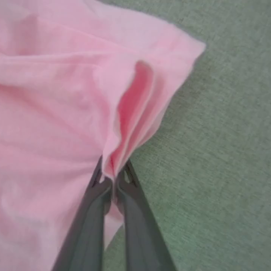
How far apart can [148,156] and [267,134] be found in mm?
72

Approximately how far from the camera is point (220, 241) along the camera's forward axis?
107 mm

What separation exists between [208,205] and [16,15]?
15.7cm

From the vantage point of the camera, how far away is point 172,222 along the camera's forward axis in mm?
107

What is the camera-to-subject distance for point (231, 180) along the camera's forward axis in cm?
11.2

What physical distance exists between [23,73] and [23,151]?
0.143ft

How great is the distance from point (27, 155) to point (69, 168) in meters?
0.026

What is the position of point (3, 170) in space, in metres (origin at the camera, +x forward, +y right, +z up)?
(0.099, -0.076, -0.020)

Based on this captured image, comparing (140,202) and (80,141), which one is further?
(80,141)

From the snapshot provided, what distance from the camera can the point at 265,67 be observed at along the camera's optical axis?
12.7cm

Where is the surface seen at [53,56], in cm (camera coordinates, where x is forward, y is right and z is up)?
(10.2, -4.5, 4.4)

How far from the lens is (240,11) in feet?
0.429

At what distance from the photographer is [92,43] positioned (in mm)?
108

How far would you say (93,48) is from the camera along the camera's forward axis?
108 millimetres

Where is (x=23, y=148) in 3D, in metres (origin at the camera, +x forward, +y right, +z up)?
(0.101, -0.065, -0.007)

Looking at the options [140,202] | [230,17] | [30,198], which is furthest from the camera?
[230,17]

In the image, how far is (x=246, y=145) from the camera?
0.382 feet

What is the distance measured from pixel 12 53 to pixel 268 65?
0.512 feet

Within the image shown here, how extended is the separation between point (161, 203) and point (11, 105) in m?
0.104

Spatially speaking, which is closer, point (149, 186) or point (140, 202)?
point (140, 202)

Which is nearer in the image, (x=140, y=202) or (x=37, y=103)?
(x=140, y=202)

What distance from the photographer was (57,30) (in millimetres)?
108

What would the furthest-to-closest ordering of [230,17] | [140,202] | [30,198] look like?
1. [230,17]
2. [30,198]
3. [140,202]
